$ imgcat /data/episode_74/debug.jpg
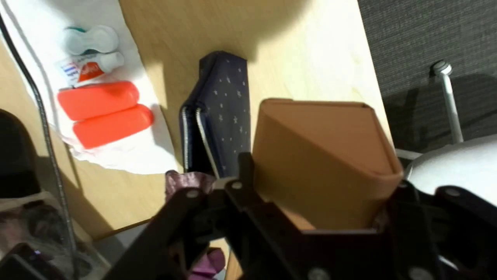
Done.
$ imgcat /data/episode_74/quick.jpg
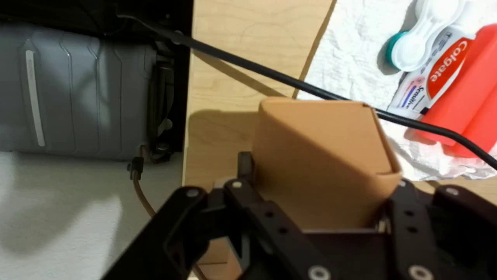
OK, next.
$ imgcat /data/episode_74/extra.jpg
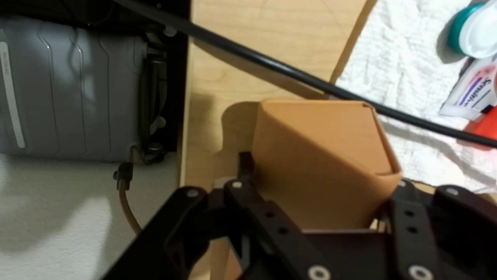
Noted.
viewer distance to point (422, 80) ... 7 in
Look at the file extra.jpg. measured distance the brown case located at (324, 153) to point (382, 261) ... 2 in
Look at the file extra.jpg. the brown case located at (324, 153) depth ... 5 in
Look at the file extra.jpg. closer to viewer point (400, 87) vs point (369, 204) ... point (369, 204)
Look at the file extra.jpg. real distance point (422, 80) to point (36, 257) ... 28 in
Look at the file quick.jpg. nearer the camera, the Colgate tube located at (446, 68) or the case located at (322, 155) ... the case
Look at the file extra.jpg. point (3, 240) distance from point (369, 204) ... 30 in
